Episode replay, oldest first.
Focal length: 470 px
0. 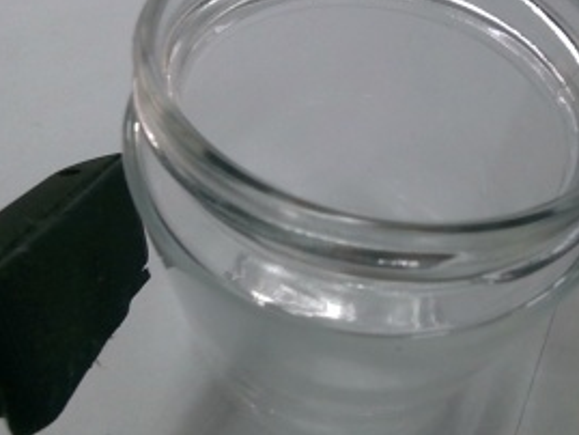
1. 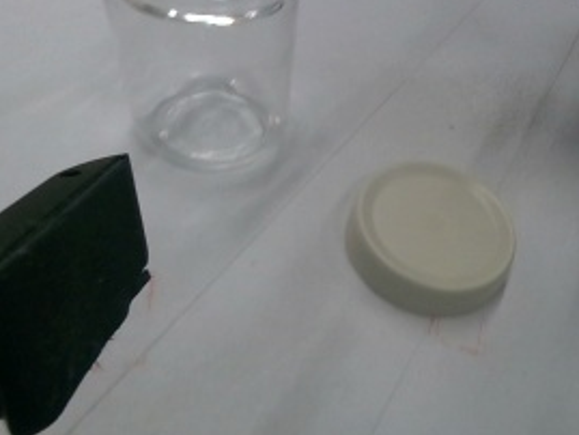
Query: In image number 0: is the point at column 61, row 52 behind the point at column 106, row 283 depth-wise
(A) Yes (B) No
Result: (A) Yes
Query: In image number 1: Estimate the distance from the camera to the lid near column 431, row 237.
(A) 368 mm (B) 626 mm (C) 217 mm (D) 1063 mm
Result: (C) 217 mm
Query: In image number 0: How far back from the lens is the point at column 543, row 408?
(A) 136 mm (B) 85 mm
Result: (A) 136 mm
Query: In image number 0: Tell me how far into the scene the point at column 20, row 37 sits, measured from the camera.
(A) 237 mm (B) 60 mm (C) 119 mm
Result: (A) 237 mm
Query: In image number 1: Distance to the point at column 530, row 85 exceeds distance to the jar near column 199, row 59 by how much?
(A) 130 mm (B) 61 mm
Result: (A) 130 mm
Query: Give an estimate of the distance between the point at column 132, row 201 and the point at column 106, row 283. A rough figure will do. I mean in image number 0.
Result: 15 mm
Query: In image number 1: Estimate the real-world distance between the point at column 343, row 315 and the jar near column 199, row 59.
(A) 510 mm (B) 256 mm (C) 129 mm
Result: (C) 129 mm
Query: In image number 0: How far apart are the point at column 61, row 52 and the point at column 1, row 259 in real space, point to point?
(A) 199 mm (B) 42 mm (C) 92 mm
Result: (A) 199 mm
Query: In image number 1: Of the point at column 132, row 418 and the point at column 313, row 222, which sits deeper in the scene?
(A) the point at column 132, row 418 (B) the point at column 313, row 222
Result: (B) the point at column 313, row 222
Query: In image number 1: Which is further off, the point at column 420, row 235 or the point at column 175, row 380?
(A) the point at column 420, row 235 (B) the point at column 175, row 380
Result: (A) the point at column 420, row 235
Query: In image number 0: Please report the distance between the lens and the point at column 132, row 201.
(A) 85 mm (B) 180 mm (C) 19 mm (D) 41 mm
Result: (A) 85 mm
